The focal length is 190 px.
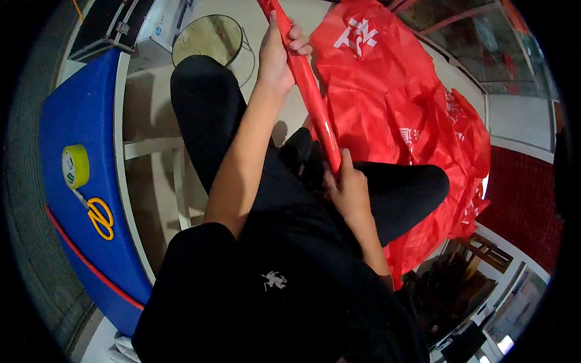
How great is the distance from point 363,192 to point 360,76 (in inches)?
30.44

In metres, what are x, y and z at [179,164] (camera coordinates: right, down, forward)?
(-0.460, -0.043, 0.711)

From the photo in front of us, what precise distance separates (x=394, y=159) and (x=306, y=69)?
90.1cm

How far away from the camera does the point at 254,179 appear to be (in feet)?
1.015

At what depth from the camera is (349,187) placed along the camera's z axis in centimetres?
29.9

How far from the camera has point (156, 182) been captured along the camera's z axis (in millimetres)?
891

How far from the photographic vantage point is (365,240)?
0.995 feet

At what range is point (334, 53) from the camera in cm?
81.7

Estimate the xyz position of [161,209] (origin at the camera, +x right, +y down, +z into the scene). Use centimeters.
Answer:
(-73.9, 20.5, 91.5)

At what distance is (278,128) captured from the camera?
34.17 inches

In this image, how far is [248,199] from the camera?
0.315 meters

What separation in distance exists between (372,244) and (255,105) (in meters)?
0.317

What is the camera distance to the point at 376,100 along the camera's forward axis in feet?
2.662

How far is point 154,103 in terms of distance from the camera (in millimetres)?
811

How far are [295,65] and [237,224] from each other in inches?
10.91

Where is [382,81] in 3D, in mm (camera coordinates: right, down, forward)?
(515, -495, 804)

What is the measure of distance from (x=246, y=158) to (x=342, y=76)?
2.524 ft

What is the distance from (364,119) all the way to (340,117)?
129mm
